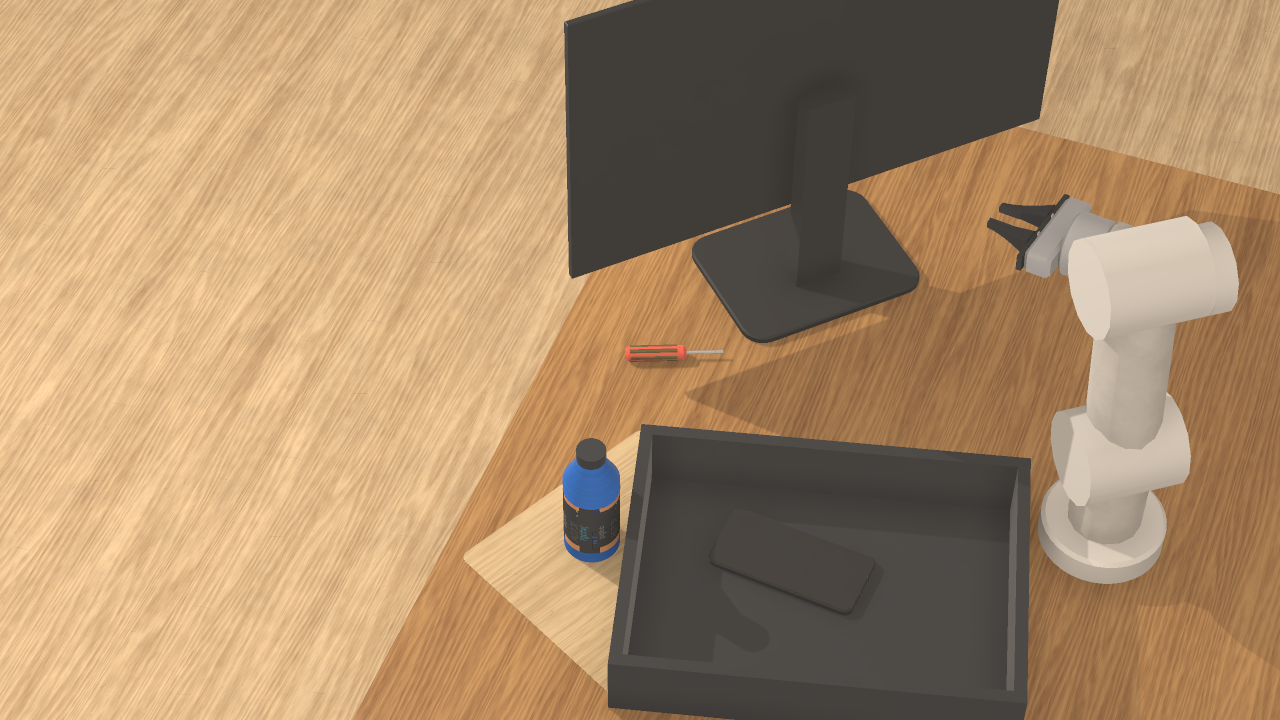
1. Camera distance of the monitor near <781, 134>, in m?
I'd estimate 2.78 metres.
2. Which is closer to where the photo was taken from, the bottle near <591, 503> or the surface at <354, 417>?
It's the bottle near <591, 503>.
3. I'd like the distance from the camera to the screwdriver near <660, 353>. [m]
I'd estimate 2.86 metres.
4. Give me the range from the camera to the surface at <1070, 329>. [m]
2.91 metres.
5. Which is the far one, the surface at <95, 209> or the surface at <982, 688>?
That would be the surface at <95, 209>.
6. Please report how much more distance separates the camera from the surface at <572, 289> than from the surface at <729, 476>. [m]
The surface at <572, 289> sits 1.27 metres further back.
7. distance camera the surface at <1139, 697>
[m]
It's 2.59 metres away.
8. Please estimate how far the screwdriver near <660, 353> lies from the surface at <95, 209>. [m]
Straight line: 1.54 metres.
